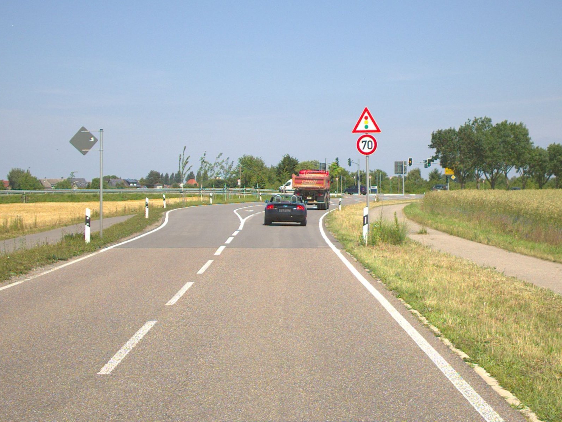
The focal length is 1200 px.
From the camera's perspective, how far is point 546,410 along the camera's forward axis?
27.2 ft

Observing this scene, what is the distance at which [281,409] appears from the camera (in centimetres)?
823

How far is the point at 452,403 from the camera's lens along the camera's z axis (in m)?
8.55

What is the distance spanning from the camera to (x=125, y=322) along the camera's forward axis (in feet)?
44.4

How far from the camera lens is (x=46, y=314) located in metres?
14.4

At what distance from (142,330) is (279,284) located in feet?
20.3

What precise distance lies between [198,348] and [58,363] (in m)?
1.46

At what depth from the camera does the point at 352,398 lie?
28.5 feet

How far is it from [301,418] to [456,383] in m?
1.91

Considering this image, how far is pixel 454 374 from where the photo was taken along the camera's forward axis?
9.86 m

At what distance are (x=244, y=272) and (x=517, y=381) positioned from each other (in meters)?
12.4

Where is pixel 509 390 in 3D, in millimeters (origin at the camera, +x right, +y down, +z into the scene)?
(1774, 1386, 9325)

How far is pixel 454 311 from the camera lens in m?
14.5

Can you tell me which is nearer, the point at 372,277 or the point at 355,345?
the point at 355,345

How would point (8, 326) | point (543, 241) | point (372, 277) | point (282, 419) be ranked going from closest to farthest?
point (282, 419) < point (8, 326) < point (372, 277) < point (543, 241)

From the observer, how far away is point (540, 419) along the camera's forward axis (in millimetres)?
8024

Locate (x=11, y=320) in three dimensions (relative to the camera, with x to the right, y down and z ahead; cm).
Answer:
(-310, 124, 1387)

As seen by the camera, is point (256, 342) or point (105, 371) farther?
point (256, 342)

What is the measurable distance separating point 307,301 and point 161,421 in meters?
8.35

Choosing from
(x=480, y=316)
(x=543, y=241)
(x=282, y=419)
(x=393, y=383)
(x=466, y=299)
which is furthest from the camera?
(x=543, y=241)

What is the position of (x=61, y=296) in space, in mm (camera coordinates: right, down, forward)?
(-3096, 1192, 16995)

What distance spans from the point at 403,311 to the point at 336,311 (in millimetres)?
825

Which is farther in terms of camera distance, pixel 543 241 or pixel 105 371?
pixel 543 241
